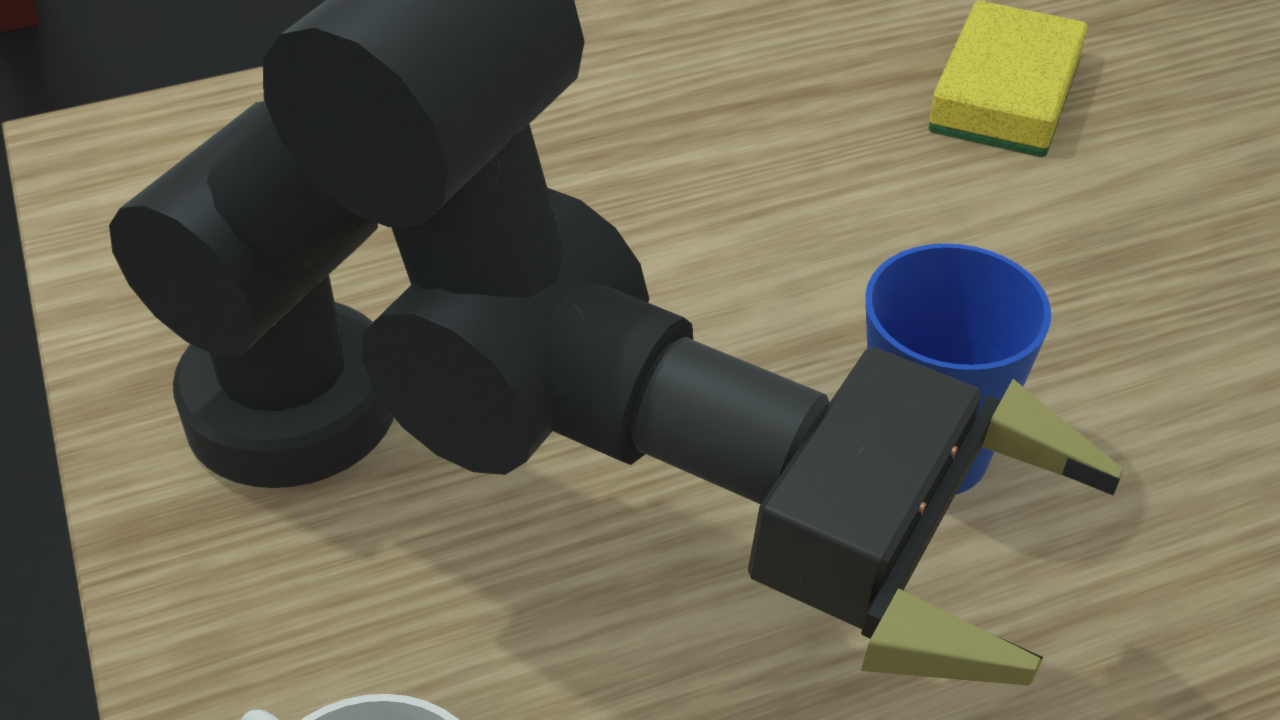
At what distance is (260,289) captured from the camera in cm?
67.4

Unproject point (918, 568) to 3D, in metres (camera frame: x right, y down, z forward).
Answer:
(0.131, 0.098, 0.732)

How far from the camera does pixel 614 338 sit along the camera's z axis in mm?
599

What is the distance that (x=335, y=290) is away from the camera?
0.870m

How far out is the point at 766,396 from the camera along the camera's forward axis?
0.589m

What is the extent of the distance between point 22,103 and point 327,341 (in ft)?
5.795

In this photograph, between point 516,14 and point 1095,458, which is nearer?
point 516,14

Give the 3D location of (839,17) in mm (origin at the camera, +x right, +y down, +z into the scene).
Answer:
(136, -234, 1061)

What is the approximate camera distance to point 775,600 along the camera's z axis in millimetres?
720

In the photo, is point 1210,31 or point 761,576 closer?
point 761,576

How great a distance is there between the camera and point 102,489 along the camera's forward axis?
0.769m

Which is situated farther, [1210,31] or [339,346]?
[1210,31]

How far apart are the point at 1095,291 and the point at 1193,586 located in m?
0.202

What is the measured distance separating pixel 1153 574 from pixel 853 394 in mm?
222

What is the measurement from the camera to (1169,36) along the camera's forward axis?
41.05 inches

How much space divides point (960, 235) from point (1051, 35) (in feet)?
0.591

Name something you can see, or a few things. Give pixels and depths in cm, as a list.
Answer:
- sponge (1008,78): 95.9 cm

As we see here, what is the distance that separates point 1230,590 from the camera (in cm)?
72.2
